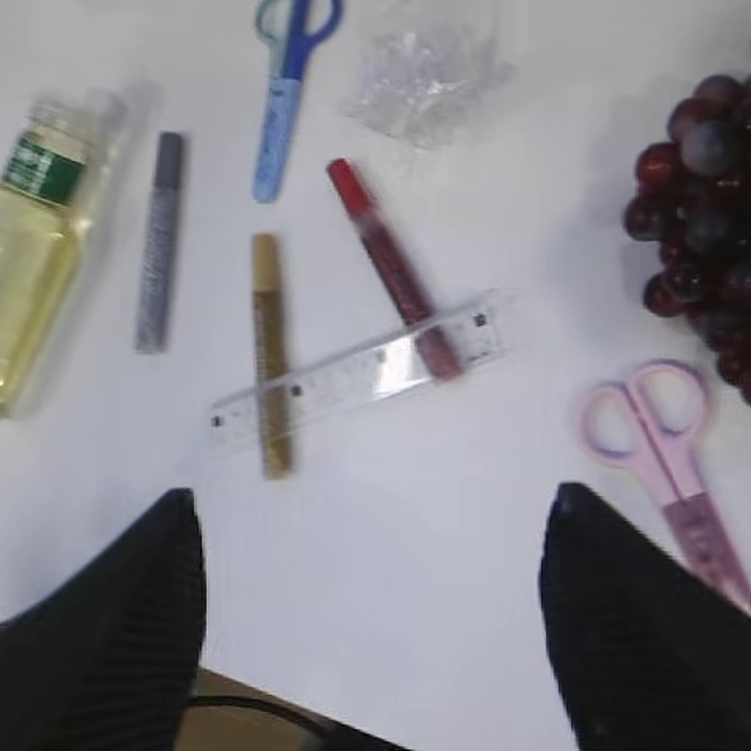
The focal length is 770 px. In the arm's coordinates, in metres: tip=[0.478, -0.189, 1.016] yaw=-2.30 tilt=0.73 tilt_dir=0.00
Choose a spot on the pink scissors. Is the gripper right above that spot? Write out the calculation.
Pink scissors: at (673, 460)
Spot straight below the gripper: (634, 450)
Error right in the picture ≈ 0.015 m
Error up in the picture ≈ -0.004 m
Picture right, in the arm's axes = (cos(yaw), sin(yaw)) = (cos(-2.30), sin(-2.30)) = (-0.666, -0.746)
Picture up, in the arm's axes = (-sin(yaw), cos(yaw)) = (0.746, -0.666)
Move = error right × picture right + error up × picture up = 0.015 × (-0.666, -0.746) + (-0.004) × (0.746, -0.666) = (-0.013, -0.009) m
New position = tip + move = (0.478, -0.189) + (-0.013, -0.009) = (0.465, -0.198) m
Distance to move = √((-0.013)² + (-0.009)²) = 0.016 m
Lined up (within 0.02 m)? 0.016 < 0.02, so yes
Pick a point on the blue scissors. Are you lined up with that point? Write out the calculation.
Blue scissors: at (283, 80)
Spot straight below the gripper: (634, 450)
Error right in the picture ≈ -0.177 m
Error up in the picture ≈ 0.198 m
Picture right, in the arm's axes = (cos(yaw), sin(yaw)) = (cos(-2.30), sin(-2.30)) = (-0.666, -0.746)
Picture up, in the arm's axes = (-sin(yaw), cos(yaw)) = (0.746, -0.666)
Move = error right × picture right + error up × picture up = -0.177 × (-0.666, -0.746) + 0.198 × (0.746, -0.666) = (0.266, 0.000) m
New position = tip + move = (0.478, -0.189) + (0.266, 0.000) = (0.744, -0.189) m
Distance to move = √(0.266² + 0.000²) = 0.266 m
Lined up (within 0.02 m)? 0.266 ≥ 0.02, so no
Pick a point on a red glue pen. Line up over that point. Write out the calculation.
Red glue pen: at (395, 271)
Spot straight below the gripper: (634, 450)
Error right in the picture ≈ -0.104 m
Error up in the picture ≈ 0.084 m
Picture right, in the arm's axes = (cos(yaw), sin(yaw)) = (cos(-2.30), sin(-2.30)) = (-0.666, -0.746)
Picture up, in the arm's axes = (-sin(yaw), cos(yaw)) = (0.746, -0.666)
Move = error right × picture right + error up × picture up = -0.104 × (-0.666, -0.746) + 0.084 × (0.746, -0.666) = (0.132, 0.022) m
New position = tip + move = (0.478, -0.189) + (0.132, 0.022) = (0.610, -0.167) m
Distance to move = √(0.132² + 0.022²) = 0.134 m
Already lined up (within 0.02 m)? 0.134 ≥ 0.02, so no
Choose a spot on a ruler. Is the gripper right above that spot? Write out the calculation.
Ruler: at (360, 374)
Spot straight below the gripper: (634, 450)
Error right in the picture ≈ -0.125 m
Error up in the picture ≈ 0.035 m
Picture right, in the arm's axes = (cos(yaw), sin(yaw)) = (cos(-2.30), sin(-2.30)) = (-0.666, -0.746)
Picture up, in the arm's axes = (-sin(yaw), cos(yaw)) = (0.746, -0.666)
Move = error right × picture right + error up × picture up = -0.125 × (-0.666, -0.746) + 0.035 × (0.746, -0.666) = (0.109, 0.070) m
New position = tip + move = (0.478, -0.189) + (0.109, 0.070) = (0.587, -0.119) m
Distance to move = √(0.109² + 0.070²) = 0.130 m
Lined up (within 0.02 m)? 0.130 ≥ 0.02, so no
